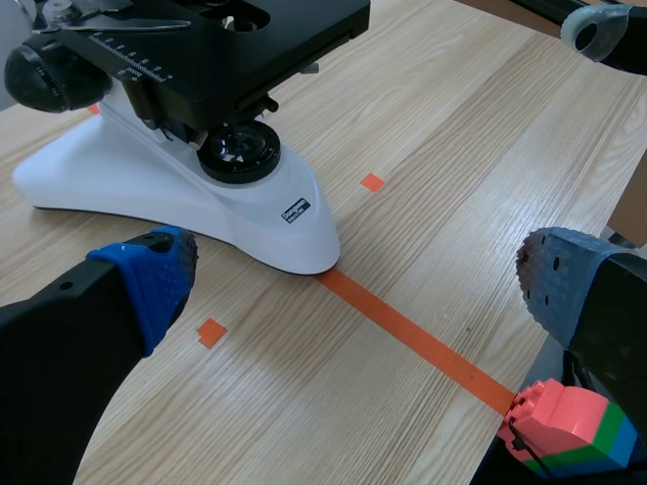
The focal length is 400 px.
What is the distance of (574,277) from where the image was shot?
0.296 ft

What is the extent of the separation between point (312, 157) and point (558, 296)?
363 millimetres

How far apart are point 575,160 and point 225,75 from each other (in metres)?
0.414

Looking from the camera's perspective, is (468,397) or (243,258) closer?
(468,397)

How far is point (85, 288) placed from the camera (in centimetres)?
7.6

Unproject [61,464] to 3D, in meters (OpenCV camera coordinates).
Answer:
(-0.045, 0.039, 0.069)

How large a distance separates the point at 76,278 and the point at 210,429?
23.3 centimetres

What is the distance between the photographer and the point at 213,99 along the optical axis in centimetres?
19.1

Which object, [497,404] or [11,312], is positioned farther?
[497,404]

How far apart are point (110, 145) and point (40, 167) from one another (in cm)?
7.2

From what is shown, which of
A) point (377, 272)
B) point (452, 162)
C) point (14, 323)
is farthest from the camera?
point (452, 162)

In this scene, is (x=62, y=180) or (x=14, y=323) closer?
(x=14, y=323)

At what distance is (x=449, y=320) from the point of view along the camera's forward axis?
1.078 feet

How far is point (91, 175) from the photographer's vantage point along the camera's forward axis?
35.0cm

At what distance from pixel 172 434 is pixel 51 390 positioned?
0.239m

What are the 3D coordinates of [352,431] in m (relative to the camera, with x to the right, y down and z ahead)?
(0.020, 0.132, 0.277)

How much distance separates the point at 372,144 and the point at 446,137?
0.289ft

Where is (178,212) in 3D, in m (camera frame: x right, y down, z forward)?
(-0.120, -0.024, 0.333)

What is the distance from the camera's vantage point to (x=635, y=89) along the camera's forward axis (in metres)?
0.531

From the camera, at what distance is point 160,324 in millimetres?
100

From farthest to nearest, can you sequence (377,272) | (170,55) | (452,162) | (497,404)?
1. (452,162)
2. (377,272)
3. (497,404)
4. (170,55)

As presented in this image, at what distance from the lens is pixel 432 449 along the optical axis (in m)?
0.271

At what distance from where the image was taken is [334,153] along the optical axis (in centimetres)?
44.2
